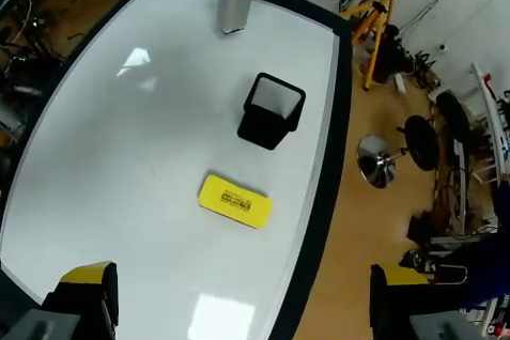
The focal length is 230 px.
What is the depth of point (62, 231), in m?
0.29
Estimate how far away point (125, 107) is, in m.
0.37
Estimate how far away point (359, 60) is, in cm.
162.3
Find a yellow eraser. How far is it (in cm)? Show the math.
Position in the image: (222, 197)
Edge pixels: (201, 188), (269, 215)
Apparent size = √((269 - 201)² + (215 - 188)²) = 73 px
Actual size ≈ 11.0 cm
Distance from the camera = focal length · actual size / apparent size = 230 · 11.0 / 73 = 34.7 cm
